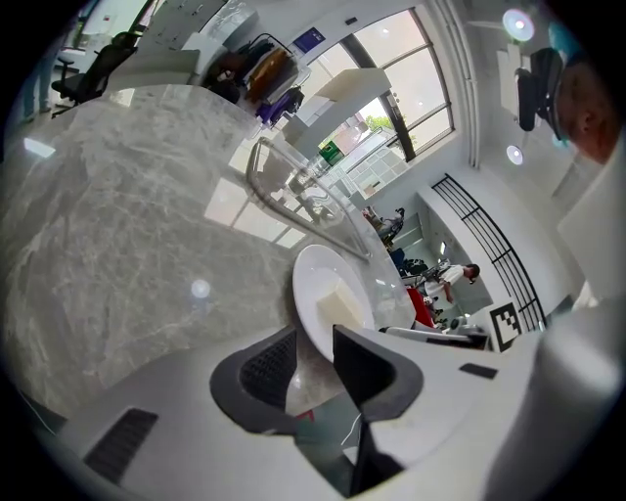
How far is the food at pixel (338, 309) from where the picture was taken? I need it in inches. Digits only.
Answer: 5.3
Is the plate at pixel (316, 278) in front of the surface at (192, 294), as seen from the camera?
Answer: No.
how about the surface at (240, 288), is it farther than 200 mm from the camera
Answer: No.
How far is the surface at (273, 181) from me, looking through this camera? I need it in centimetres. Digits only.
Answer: 21.7
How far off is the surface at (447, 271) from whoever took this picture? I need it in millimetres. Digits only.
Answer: 1545
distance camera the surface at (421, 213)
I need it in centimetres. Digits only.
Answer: 507.1
